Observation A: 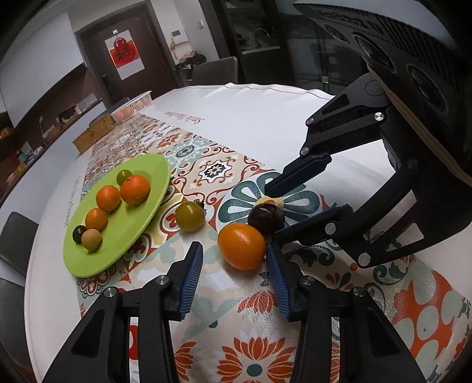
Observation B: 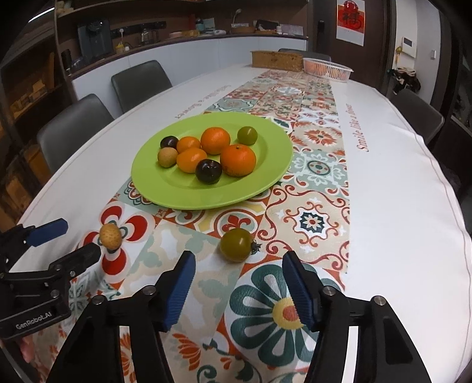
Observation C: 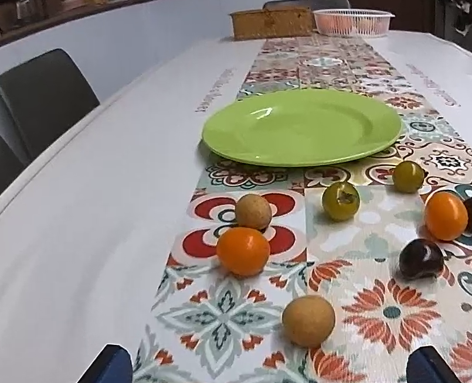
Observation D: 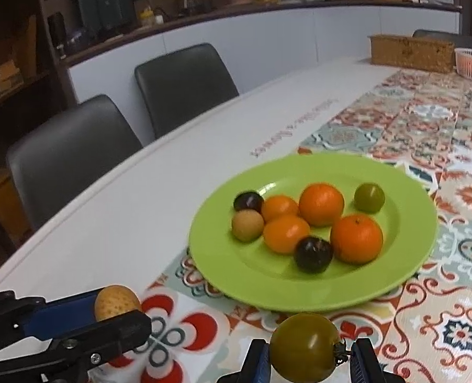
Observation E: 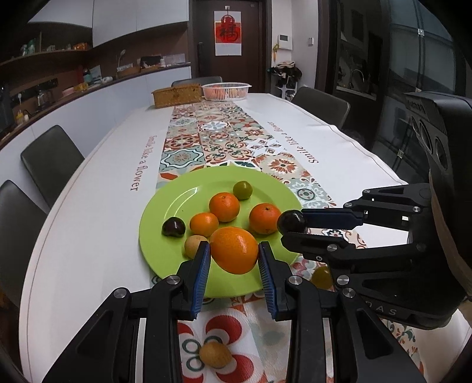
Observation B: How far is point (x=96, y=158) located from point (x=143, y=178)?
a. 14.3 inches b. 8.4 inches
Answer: b
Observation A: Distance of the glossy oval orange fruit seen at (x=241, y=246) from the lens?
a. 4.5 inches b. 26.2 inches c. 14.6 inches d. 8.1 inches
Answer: a
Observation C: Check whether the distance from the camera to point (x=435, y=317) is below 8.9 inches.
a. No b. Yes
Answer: b
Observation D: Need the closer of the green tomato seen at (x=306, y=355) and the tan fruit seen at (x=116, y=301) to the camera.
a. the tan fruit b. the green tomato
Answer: b
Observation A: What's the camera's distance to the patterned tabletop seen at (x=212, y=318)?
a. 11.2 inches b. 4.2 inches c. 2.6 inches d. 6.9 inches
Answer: b
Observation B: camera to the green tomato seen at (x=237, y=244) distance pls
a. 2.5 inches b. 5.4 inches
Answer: b
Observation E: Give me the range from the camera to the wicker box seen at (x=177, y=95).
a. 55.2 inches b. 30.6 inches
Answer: b
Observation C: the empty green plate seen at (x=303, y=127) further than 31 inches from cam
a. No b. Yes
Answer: a
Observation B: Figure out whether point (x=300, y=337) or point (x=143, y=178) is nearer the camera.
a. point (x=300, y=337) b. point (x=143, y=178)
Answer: a
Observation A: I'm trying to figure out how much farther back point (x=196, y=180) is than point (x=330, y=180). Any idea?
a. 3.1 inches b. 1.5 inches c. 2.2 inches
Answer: c
